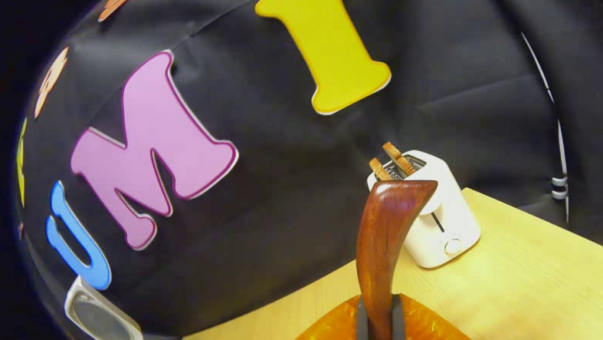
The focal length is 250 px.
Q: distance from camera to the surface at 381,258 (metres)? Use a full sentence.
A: The distance between the lens and the surface at 381,258 is 0.096 metres.
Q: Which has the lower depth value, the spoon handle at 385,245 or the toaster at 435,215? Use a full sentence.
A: Comparing the spoon handle at 385,245 and the toaster at 435,215, the smaller distance from the camera belongs to the spoon handle.
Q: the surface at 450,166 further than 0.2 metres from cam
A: yes
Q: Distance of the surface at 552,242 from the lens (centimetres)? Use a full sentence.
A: In camera coordinates, the surface at 552,242 has a depth of 18.0 centimetres.
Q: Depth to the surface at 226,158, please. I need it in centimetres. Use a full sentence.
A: The surface at 226,158 has a depth from the camera of 42.1 centimetres.
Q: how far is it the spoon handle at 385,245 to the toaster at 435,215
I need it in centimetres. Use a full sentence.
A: The segment joining the spoon handle at 385,245 and the toaster at 435,215 has a length of 24.0 centimetres.
